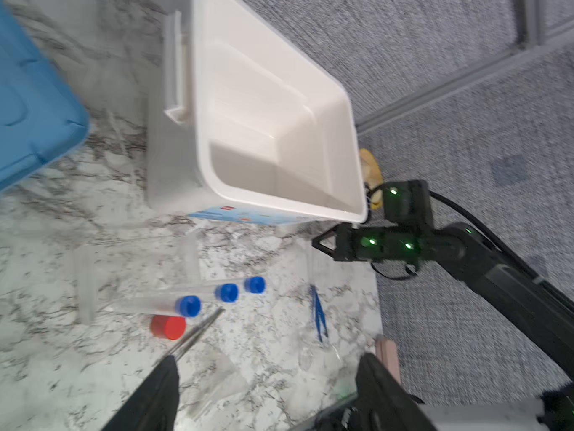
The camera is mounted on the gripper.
How far apart are the surface at x=30, y=354 and the surface at x=372, y=169 in real space, point to point?
Answer: approx. 78.1 centimetres
How far apart are the surface at x=539, y=28 and the surface at x=535, y=429 in real space, point to point?
Answer: approx. 74.3 centimetres
How far apart are the surface at x=570, y=272 and the surface at x=27, y=225 in real space, point to point?
Answer: approx. 95.6 centimetres
At what distance from the camera does the surface at x=535, y=429 appear?
Answer: approx. 39.4 centimetres
Can you tell how far the surface at x=539, y=28 is from the camera?
Answer: approx. 66.4 centimetres
What's the depth of the surface at x=570, y=272 in this frame?
Answer: approx. 65.4 centimetres
